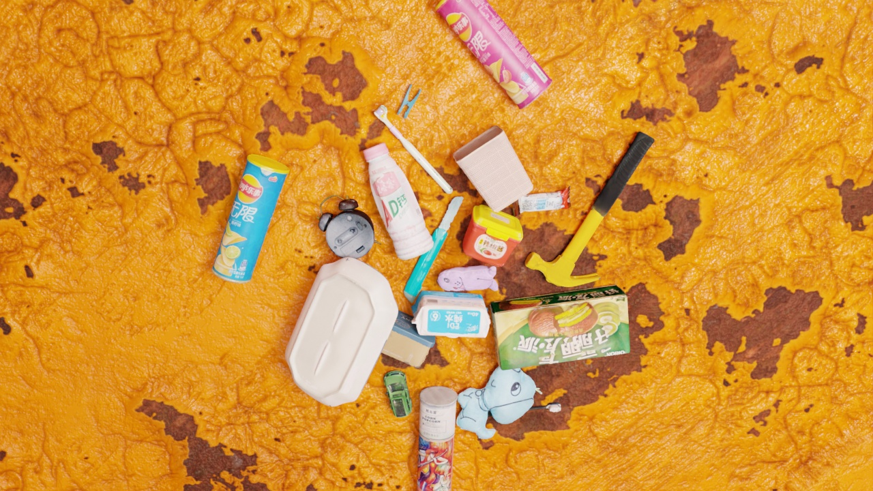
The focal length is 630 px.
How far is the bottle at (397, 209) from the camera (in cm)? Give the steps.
Opposite edges: (373, 146), (418, 255)
Physical size parallel to the image plane ≈ 20.1 cm
Size in pixels = √((418 − 373)² + (255 − 146)²) = 118 px
Distance = focal length × physical size ÷ size in pixels = 630 × 20.1 ÷ 118 = 107.3 cm
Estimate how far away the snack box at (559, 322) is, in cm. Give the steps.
Opposite edges: (494, 337), (628, 318)
Physical size parallel to the image plane ≈ 24.3 cm
Size in pixels = √((628 − 494)² + (337 − 318)²) = 135 px
Distance = focal length × physical size ÷ size in pixels = 630 × 24.3 ÷ 135 = 113.4 cm
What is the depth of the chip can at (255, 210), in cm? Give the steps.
Opposite edges: (269, 158), (230, 281)
Physical size parallel to the image plane ≈ 21.9 cm
Size in pixels = √((269 − 230)² + (281 − 158)²) = 129 px
Distance = focal length × physical size ÷ size in pixels = 630 × 21.9 ÷ 129 = 107.0 cm
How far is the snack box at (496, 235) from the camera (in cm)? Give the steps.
Opposite edges: (469, 222), (520, 242)
Physical size parallel to the image plane ≈ 9.3 cm
Size in pixels = √((520 − 469)² + (242 − 222)²) = 55 px
Distance = focal length × physical size ÷ size in pixels = 630 × 9.3 ÷ 55 = 106.5 cm
